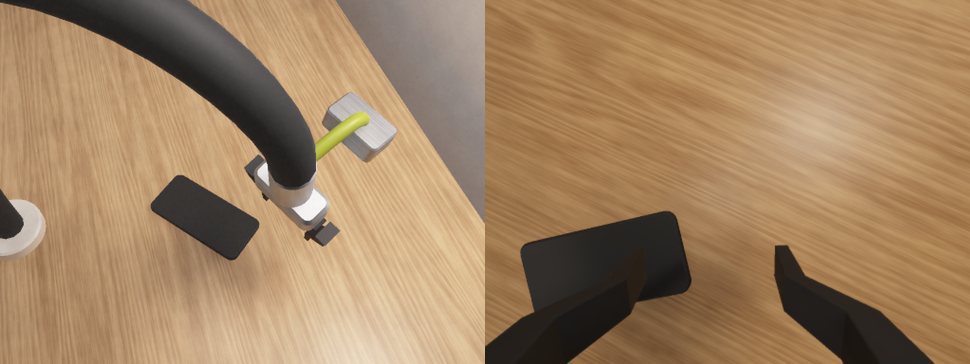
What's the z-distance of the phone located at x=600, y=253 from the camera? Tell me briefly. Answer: Its depth is about 26.5 centimetres.
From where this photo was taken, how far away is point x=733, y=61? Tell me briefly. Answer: Close to 25.4 centimetres.
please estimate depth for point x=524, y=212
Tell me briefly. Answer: Roughly 28.1 centimetres.
